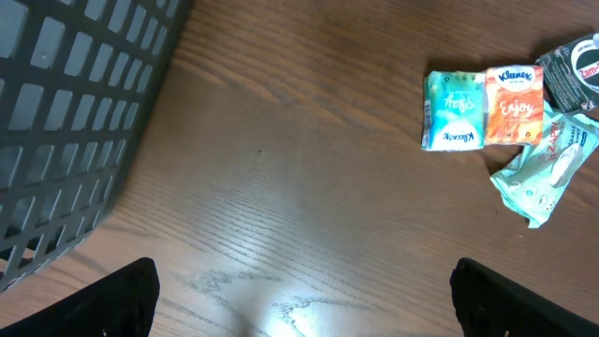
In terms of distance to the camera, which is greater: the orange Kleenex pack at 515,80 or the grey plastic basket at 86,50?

the orange Kleenex pack

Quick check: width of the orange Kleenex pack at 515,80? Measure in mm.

52 mm

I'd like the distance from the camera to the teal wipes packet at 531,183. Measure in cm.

28.3 cm

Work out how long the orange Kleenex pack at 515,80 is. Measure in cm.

7.3 cm

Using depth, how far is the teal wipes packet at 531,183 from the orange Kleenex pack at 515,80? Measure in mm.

97 mm

